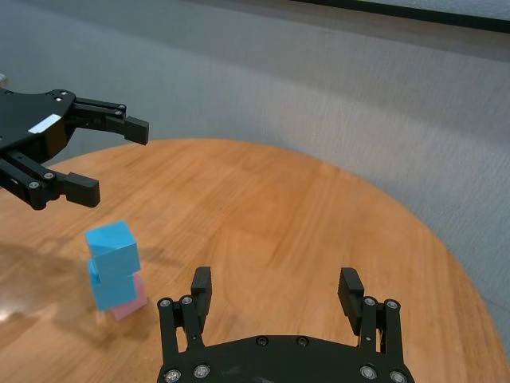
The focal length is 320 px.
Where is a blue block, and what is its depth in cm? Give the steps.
Pixel: (112, 243)
Opposite edges: (106, 226), (121, 275)
Apparent size = √((121 - 106)² + (275 - 226)²) = 51 px
Physical size ≈ 3.9 cm
Distance from the camera = focal length × physical size / apparent size = 320 × 3.9 / 51 = 24.5 cm
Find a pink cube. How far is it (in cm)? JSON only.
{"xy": [121, 311], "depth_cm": 27.2}
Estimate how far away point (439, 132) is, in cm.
43.4
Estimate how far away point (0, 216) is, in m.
0.367
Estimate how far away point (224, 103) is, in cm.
65.6
